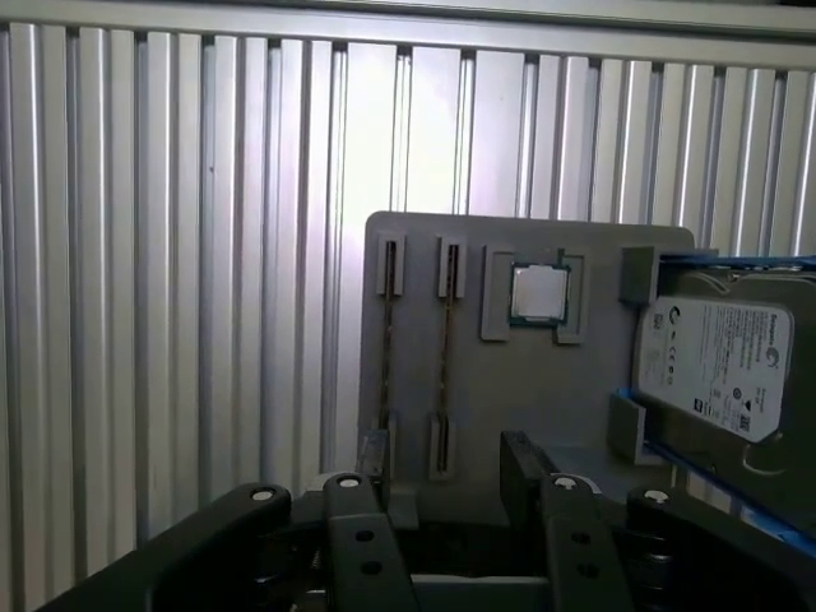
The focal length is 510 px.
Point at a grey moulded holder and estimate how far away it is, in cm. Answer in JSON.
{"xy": [510, 395], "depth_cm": 31.6}
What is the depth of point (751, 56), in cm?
31.0
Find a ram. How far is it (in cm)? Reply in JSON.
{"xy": [443, 370], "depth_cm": 31.0}
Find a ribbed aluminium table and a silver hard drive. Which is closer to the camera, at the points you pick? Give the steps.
Ribbed aluminium table: pixel (167, 256), depth ≈ 31.0 cm
Silver hard drive: pixel (722, 370), depth ≈ 23.4 cm
Comparison: 23.4 < 31.0
Closer to the camera: silver hard drive
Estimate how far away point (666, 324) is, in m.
0.279
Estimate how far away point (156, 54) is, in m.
0.298
